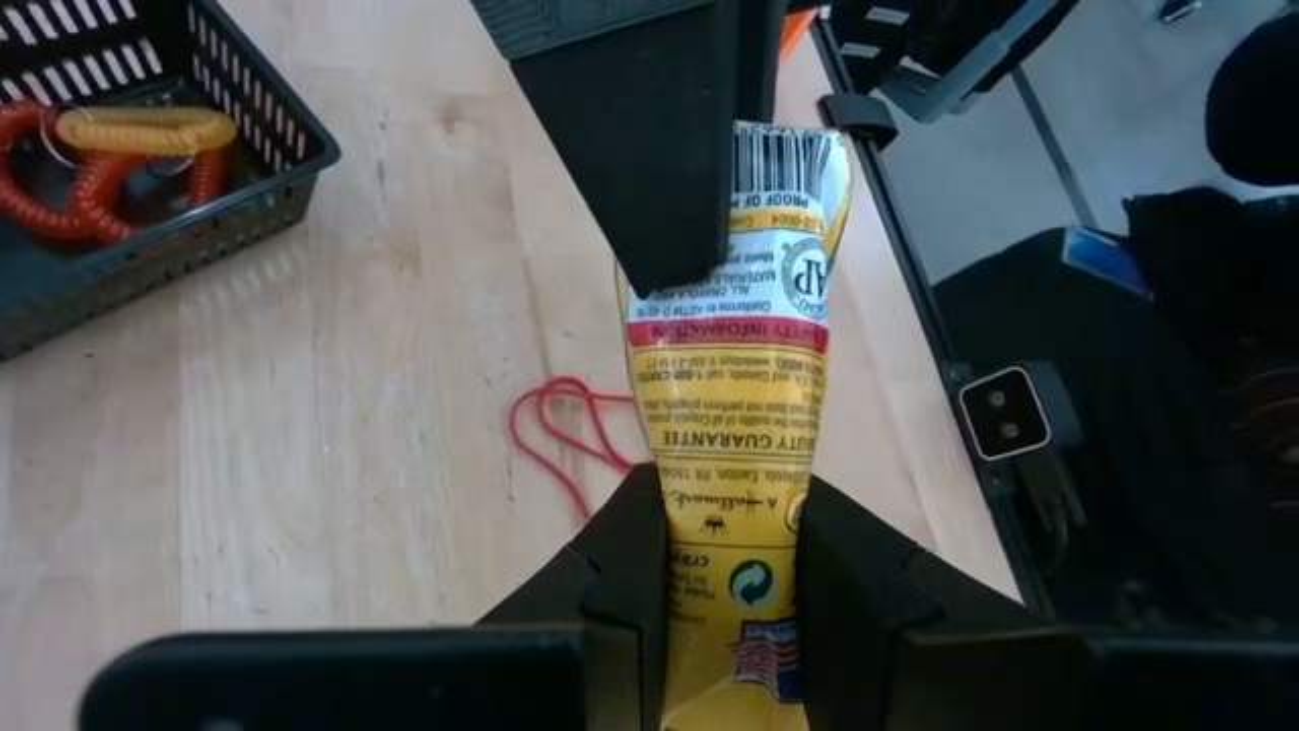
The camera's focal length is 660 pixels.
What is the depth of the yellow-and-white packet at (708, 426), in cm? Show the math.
Physical size ≈ 2.5 cm
Edge pixels: (639, 421), (819, 434)
Size in pixels = √((819 − 639)² + (434 − 421)²) = 180 px
Distance from the camera = focal length × physical size ÷ size in pixels = 660 × 2.5 ÷ 180 = 9.2 cm
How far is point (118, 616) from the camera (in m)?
0.216
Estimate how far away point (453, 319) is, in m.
0.293
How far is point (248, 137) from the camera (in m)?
0.278
